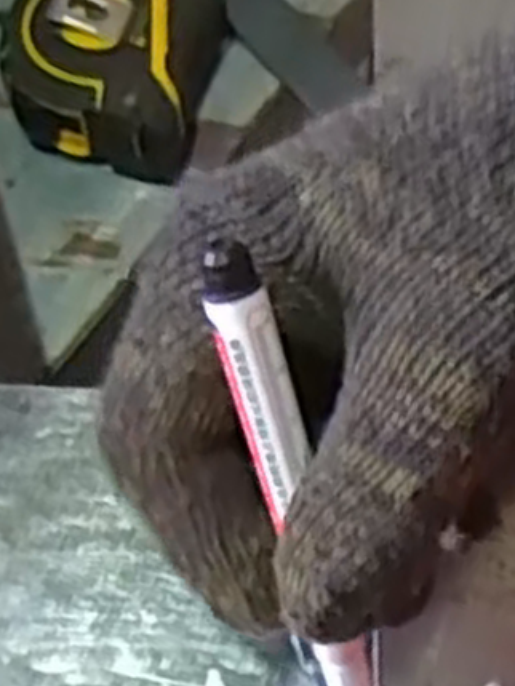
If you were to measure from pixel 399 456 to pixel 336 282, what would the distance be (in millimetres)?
35

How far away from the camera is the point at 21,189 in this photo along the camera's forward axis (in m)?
0.453

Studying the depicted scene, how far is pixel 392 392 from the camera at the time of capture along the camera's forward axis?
22.4 centimetres

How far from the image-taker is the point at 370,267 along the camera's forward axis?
0.229 meters

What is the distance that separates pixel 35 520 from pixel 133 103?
0.550ft

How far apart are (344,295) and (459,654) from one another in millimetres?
113

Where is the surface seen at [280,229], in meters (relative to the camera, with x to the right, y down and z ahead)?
(0.004, -0.021, 0.236)

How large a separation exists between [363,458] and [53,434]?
12.4 centimetres

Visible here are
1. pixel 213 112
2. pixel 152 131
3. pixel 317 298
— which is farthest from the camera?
pixel 213 112

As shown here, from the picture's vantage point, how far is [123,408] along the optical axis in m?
0.244

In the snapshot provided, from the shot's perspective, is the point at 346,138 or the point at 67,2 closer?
the point at 346,138

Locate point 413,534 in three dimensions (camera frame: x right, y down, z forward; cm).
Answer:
(2.8, 3.5, 22.6)

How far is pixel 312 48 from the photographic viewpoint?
0.480 meters

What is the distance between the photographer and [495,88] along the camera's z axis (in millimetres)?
238

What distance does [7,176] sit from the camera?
0.455 metres

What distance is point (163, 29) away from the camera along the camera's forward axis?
0.443 meters

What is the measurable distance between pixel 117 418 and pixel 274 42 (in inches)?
10.64

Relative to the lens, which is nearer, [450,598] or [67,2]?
[450,598]

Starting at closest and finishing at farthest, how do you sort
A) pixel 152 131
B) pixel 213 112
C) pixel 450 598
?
pixel 450 598 → pixel 152 131 → pixel 213 112

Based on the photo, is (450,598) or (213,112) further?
(213,112)

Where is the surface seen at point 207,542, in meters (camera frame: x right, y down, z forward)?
(-0.010, 0.039, 0.246)

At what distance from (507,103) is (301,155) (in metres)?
0.039

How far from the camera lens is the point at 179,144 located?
441 mm
